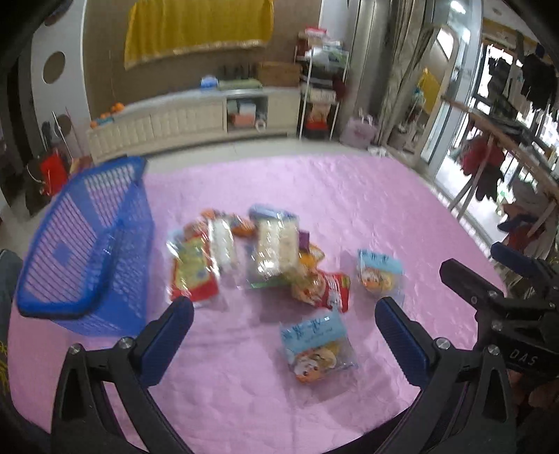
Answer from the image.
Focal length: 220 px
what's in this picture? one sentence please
a black gripper reaches over a pink-covered table with several small packaged items and a blue bin on it, in a cluttered room.
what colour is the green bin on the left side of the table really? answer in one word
blue
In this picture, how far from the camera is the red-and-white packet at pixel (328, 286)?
The depth is 0.282 metres.
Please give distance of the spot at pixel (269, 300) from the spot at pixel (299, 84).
1.706 metres
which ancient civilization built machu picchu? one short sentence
machu picchu was built by the inca in the 15th century.
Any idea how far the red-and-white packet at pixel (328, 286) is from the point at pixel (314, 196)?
I'd say 0.216 metres.
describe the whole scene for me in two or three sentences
a table with a pink cover holds a loose cluster of colourful packets, with a blue open container on the left side. dark gripper parts come in from the bottom and right edges. behind the table there's a low white cabinet, a small shelf rack, a yellow cloth hanging up and clothes on a rack by the windows.
